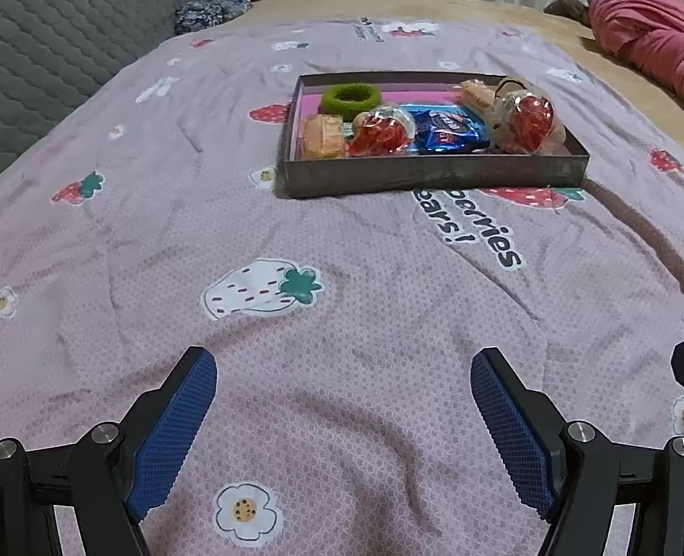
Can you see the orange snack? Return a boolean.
True
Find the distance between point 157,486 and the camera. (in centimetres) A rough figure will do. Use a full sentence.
From the lens, point 157,486 is about 7 centimetres away.
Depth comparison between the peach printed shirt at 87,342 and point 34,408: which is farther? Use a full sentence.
I'd need a view that shows the peach printed shirt, and this one doesn't.
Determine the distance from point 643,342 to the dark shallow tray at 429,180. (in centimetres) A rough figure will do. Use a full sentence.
The straight-line distance between point 643,342 and the dark shallow tray at 429,180 is 23 centimetres.
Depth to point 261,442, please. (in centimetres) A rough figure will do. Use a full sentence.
The range from the camera to point 261,442 is 18 centimetres.
